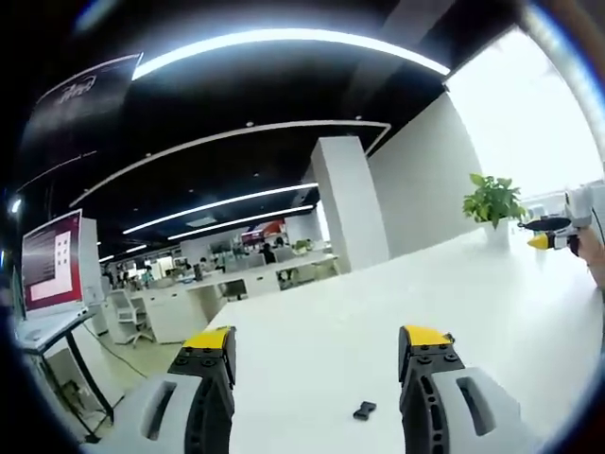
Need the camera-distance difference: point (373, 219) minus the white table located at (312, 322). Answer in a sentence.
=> The gap is 2.26 m.
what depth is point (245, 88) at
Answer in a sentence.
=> It's 1.51 m away.
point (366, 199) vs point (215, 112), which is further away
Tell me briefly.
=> Looks like point (366, 199).
